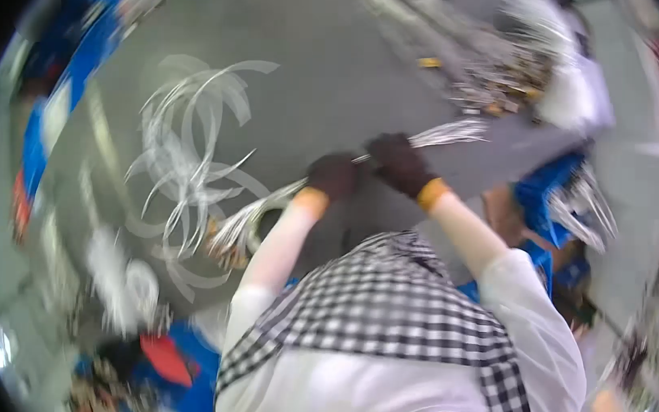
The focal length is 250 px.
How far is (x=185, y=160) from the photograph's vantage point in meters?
0.55

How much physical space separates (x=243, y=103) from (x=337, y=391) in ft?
1.90

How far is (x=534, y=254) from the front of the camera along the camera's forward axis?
1.11m

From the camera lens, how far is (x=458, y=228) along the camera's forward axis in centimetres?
37.3

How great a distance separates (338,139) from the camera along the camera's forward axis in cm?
56.7

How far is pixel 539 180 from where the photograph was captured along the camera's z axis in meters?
0.98

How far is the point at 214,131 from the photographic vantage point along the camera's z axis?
54.0 centimetres

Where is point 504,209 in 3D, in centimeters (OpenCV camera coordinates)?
(112.0, 0.7, 130.7)

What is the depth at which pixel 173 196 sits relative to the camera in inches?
22.54

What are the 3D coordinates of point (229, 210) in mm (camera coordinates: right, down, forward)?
(-329, 12, 773)

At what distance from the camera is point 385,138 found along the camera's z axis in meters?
0.53

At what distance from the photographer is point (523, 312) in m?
0.20

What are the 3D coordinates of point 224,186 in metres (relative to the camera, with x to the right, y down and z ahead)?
(-0.265, -0.052, 0.585)
